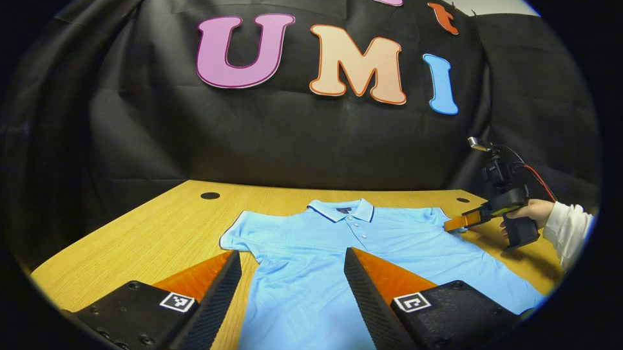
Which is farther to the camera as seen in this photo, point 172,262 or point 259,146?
point 259,146

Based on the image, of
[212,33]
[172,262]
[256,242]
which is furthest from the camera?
[212,33]

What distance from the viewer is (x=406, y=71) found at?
0.58 m

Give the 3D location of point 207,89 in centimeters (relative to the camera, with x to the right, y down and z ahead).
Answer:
(-30.8, -29.1, 50.8)

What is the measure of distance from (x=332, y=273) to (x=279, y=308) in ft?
0.31

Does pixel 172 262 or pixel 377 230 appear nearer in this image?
pixel 172 262

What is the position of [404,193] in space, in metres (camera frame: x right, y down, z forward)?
(0.308, 0.070, 0.627)

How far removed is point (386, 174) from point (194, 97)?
0.68 meters

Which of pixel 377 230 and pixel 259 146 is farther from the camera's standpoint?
pixel 259 146

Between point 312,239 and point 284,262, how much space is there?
0.270 feet

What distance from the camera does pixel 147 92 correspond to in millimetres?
460

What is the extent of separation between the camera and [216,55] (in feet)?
1.55

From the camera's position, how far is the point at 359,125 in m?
0.61

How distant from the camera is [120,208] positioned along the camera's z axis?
21.04 inches

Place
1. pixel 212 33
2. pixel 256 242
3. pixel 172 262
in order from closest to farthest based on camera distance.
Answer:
pixel 172 262 < pixel 256 242 < pixel 212 33

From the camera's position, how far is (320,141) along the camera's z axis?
0.61 metres

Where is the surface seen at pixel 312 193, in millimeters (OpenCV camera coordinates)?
(2, 59, 582)

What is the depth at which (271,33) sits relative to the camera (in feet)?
1.55

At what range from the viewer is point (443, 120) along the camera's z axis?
24.78 inches

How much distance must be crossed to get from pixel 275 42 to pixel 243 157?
0.41 metres

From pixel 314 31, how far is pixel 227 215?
651mm

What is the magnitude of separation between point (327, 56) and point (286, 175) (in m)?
0.45

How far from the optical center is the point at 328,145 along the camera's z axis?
612 mm
